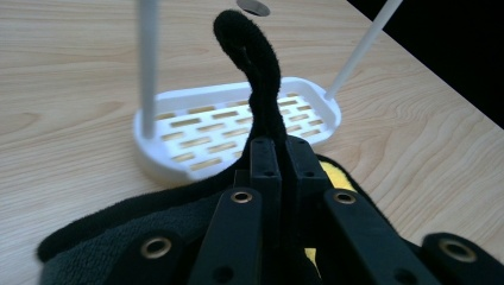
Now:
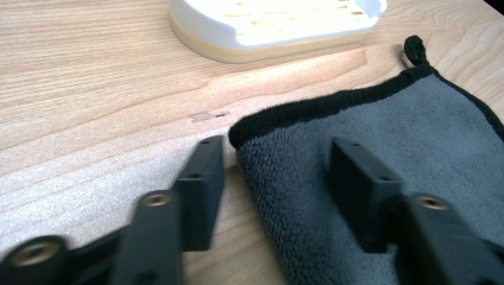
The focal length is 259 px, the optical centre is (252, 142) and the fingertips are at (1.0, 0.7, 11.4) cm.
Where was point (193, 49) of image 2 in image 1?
[152, 179]
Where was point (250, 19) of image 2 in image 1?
[207, 146]
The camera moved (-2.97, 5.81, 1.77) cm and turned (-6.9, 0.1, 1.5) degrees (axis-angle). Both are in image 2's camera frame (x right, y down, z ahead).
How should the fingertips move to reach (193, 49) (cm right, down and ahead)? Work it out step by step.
Same point in image 1: (152, 179)
Lens distortion: small
Corrected for the turn = (152, 179) rotated by (6.9, -0.1, -1.5) degrees = (153, 150)
Disparity in y = 150 − 49 = 101 px
Pixels from centre = 150 − 142 = 8 px
Depth = (focal length × move down − pixels from centre × move ahead) ÷ disparity = (259 × 5.81 − 8 × 1.77) ÷ 101 = (1504.79 − 14.16) ÷ 101 = 1490.63 ÷ 101 = 14.8 cm
Right of the camera = (x − centre x) × depth ÷ focal length = (193 − 252) × 14.8 ÷ 259 = -3.4 cm
Down from the camera = (y − centre y) × depth ÷ focal length = (49 − 142) × 14.8 ÷ 259 = -5.3 cm
Offset = (right, down, depth) − fingertips = (-3.4, -5.3, 14.8) − (1.0, 0.7, 11.4) = (-4.4, -6.0, 3.4) cm
Between the fingers? no
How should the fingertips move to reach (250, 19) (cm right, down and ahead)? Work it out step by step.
Same point in image 1: (207, 146)
Lens distortion: small
Corrected for the turn = (207, 146) rotated by (6.9, -0.1, -1.5) degrees = (206, 116)
Disparity in y = 116 − 19 = 97 px
Pixels from centre = 116 − 142 = -26 px
Depth = (focal length × move down − pixels from centre × move ahead) ÷ disparity = (259 × 5.81 − (-26) × 1.77) ÷ 97 = (1504.79 − (-46.02)) ÷ 97 = 1550.81 ÷ 97 = 16.0 cm
Right of the camera = (x − centre x) × depth ÷ focal length = (250 − 252) × 16.0 ÷ 259 = -0.1 cm
Down from the camera = (y − centre y) × depth ÷ focal length = (19 − 142) × 16.0 ÷ 259 = -7.6 cm
Offset = (right, down, depth) − fingertips = (-0.1, -7.6, 16.0) − (1.0, 0.7, 11.4) = (-1.1, -8.3, 4.6) cm
Between the fingers? no
